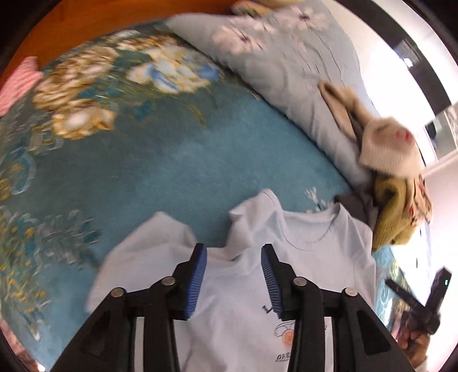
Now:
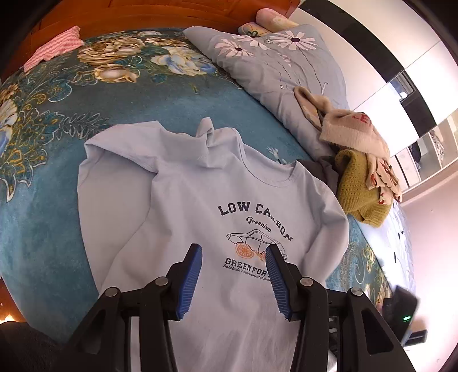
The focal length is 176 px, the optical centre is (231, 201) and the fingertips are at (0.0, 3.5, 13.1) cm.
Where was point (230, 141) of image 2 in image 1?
[270, 219]
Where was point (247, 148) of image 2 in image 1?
[287, 215]
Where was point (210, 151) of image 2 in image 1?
[247, 250]
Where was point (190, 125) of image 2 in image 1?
[209, 196]
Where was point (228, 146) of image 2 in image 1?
[267, 226]
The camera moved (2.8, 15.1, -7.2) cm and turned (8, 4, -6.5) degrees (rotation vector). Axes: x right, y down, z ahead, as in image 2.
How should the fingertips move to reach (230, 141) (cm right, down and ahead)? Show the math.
Match in image 1: (270, 219)
Lens distortion: small
Corrected for the turn = (270, 219) rotated by (-8, -4, 6.5) degrees = (254, 248)
Parallax in y = 248 - 141 = 107 px
Pixels from centre = 248 - 201 = 47 px
Depth = (focal length · move down - pixels from centre · move ahead) / parallax = (176 · 15.1 - 47 · (-7.2)) / 107 = (2657.6 - (-338.4)) / 107 = 2996 / 107 = 28.0 cm
Right of the camera ≈ -0.1 cm
Down from the camera ≈ -10.0 cm
From the fingertips = (right, down, depth) - fingertips = (-0.1, -10.0, 28.0) - (0.0, 3.5, 13.1) = (-0.1, -13.5, 14.9) cm
Is that point where the fingertips would close? no
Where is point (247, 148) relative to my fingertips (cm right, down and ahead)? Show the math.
Match in image 1: (287, 215)
Lens distortion: small
Corrected for the turn = (287, 215) rotated by (-8, -4, 6.5) degrees = (272, 245)
Parallax in y = 245 - 148 = 97 px
Pixels from centre = 245 - 201 = 44 px
Depth = (focal length · move down - pixels from centre · move ahead) / parallax = (176 · 15.1 - 44 · (-7.2)) / 97 = (2657.6 - (-316.8)) / 97 = 2974.4 / 97 = 30.7 cm
Right of the camera ≈ 2.9 cm
Down from the camera ≈ -9.6 cm
From the fingertips = (right, down, depth) - fingertips = (2.9, -9.6, 30.7) - (0.0, 3.5, 13.1) = (2.9, -13.1, 17.6) cm
Is that point where the fingertips would close? no
